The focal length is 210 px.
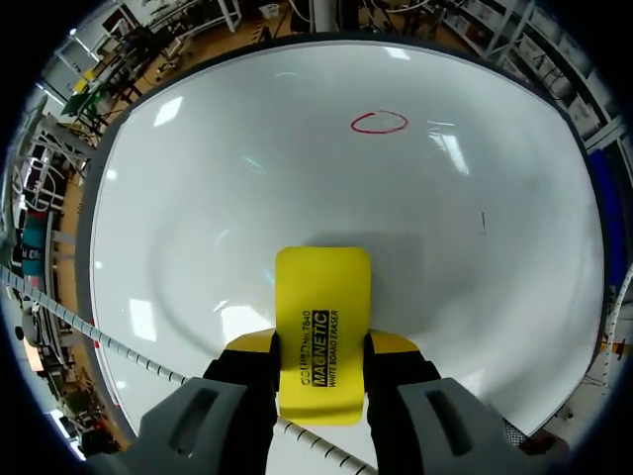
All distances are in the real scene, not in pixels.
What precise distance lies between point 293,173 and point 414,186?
0.285ft

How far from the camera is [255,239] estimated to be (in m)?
0.14

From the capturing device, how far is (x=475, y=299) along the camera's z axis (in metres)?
0.12

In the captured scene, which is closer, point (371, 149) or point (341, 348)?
point (341, 348)

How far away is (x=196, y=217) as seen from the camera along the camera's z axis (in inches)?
5.59

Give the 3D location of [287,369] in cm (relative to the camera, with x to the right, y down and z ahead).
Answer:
(-1.7, 6.2, 8.8)

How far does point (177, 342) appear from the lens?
0.13 meters

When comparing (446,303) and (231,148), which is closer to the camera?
(446,303)

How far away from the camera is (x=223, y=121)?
155 millimetres

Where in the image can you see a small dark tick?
(483, 221)

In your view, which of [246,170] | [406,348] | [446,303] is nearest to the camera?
[406,348]

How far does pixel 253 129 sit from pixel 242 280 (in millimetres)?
122

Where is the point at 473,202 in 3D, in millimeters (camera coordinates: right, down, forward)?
(118, -31, 129)

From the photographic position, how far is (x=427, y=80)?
149 mm

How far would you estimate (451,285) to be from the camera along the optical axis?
0.12m

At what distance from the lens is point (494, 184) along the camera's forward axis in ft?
0.42

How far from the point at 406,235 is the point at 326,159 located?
0.248ft
